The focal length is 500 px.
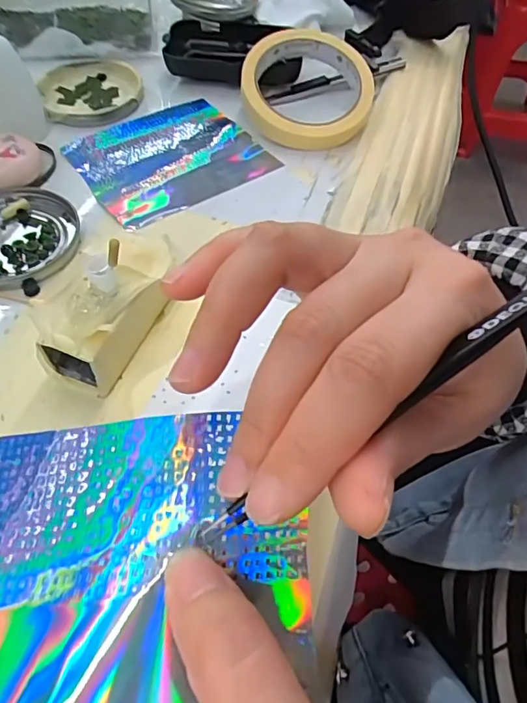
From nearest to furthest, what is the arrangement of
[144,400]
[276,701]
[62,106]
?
1. [276,701]
2. [144,400]
3. [62,106]

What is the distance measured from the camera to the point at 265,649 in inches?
4.34

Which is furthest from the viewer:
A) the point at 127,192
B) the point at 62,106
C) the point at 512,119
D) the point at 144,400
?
the point at 512,119

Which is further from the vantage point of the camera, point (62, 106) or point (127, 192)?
point (62, 106)

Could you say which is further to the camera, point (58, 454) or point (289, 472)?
point (58, 454)

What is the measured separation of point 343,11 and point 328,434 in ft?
1.611

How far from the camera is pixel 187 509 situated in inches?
5.54

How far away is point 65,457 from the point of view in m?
0.152

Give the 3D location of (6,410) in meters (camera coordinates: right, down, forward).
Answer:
(-0.124, 0.028, 0.243)

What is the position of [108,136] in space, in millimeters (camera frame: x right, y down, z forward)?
(-114, -159, 371)

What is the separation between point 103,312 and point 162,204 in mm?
125

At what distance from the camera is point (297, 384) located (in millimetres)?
127

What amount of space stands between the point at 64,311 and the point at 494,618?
255mm

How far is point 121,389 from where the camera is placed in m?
0.251

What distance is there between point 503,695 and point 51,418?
248mm

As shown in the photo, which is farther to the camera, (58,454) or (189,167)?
(189,167)

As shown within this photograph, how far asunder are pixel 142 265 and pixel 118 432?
0.124m

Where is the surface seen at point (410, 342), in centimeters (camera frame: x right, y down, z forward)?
(3.4, -0.2, 11.8)

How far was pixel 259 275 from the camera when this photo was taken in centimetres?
13.4

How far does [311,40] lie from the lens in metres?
0.384

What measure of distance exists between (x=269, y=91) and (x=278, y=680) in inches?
16.31

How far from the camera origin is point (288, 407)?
128 millimetres

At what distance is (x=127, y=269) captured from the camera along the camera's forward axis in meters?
0.252
